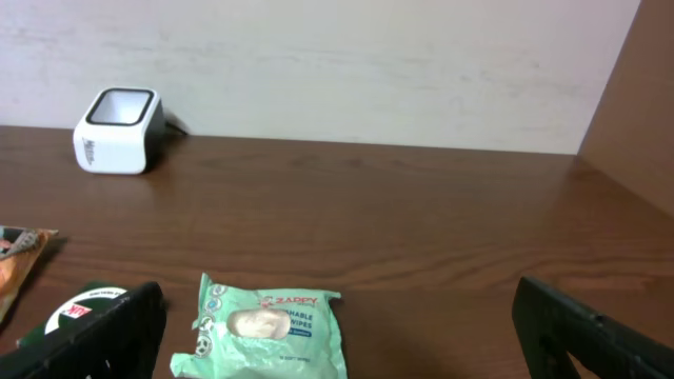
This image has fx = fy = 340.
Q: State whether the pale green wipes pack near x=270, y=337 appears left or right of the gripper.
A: Left!
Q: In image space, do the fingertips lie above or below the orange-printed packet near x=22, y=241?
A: In the shot, the fingertips are below the orange-printed packet near x=22, y=241.
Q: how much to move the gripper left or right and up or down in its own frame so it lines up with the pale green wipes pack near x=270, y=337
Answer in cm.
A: You'd move 4.4 cm left and 11.8 cm down.
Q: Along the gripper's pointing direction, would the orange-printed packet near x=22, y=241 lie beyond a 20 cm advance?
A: no
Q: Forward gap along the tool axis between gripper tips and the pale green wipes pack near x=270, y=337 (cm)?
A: About 9.7 cm, forward only.
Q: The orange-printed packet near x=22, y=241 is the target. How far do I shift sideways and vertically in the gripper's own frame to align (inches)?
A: Shift 10.6 in left and 3.6 in down.
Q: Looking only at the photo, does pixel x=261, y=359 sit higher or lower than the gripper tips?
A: Pixel x=261, y=359 is lower in the photo.
